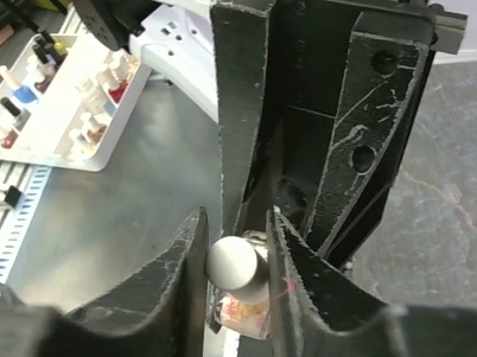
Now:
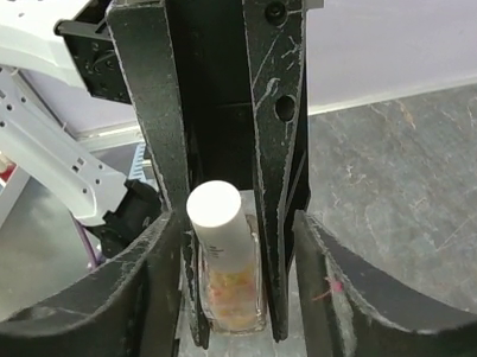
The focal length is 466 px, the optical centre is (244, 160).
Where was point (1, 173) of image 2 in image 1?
[112, 91]
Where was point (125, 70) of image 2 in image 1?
moved
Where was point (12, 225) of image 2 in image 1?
[125, 151]
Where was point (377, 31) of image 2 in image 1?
out of view
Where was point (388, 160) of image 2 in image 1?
out of view
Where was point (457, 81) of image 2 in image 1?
out of view
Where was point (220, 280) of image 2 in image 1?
moved
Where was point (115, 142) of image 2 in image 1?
hidden
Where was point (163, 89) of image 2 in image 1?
moved
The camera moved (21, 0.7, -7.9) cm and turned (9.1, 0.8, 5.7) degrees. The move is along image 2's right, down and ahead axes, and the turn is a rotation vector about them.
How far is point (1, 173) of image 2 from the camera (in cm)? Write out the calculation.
In image 1: (112, 91)
Lens distortion: small
Corrected for the turn = (112, 91) rotated by (-9.1, -0.8, -5.7) degrees = (104, 179)
Parallax in x = 104 - 1 = 103 px
Pixels from centre = 104 - 244 = -140 px
Depth = (focal length * move right - pixels from centre * move ahead) / parallax = (466 * 21 - (-140) * (-7.9)) / 103 = (9786 - 1106) / 103 = 8680 / 103 = 84.3 cm
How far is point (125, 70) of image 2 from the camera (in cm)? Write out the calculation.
In image 1: it moved, so can't triangulate
Estimated depth ~ 16.5 cm
